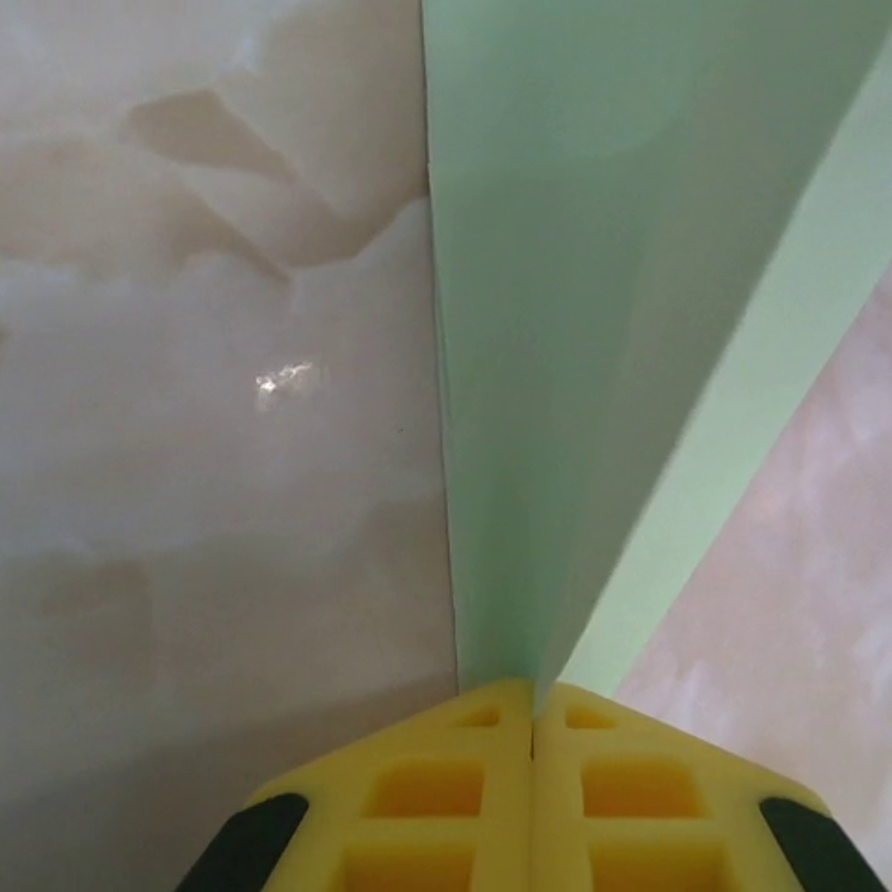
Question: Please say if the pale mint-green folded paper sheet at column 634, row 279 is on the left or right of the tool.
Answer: right

